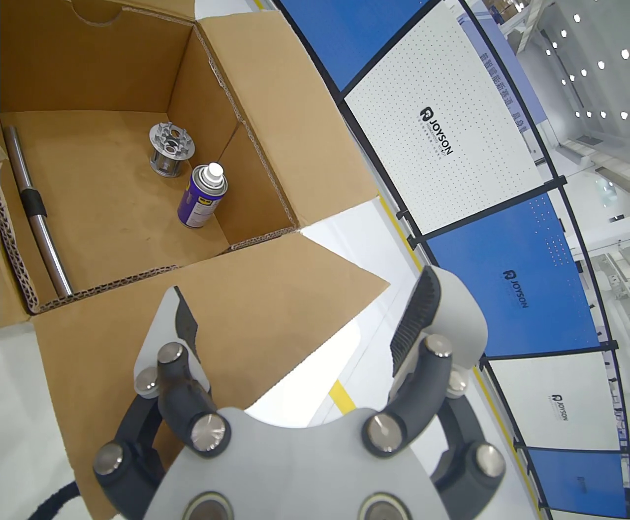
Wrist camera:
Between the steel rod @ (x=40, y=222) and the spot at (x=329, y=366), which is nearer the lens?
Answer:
The steel rod @ (x=40, y=222)
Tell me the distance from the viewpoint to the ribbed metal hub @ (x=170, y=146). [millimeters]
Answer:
Approximately 317 millimeters
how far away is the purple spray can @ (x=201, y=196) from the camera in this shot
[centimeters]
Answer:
Approximately 29 centimeters
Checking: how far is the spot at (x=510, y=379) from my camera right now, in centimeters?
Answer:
Approximately 234 centimeters
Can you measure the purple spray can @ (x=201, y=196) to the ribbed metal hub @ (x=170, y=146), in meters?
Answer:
Approximately 0.10 meters
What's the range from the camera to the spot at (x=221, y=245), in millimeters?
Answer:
Approximately 377 millimeters
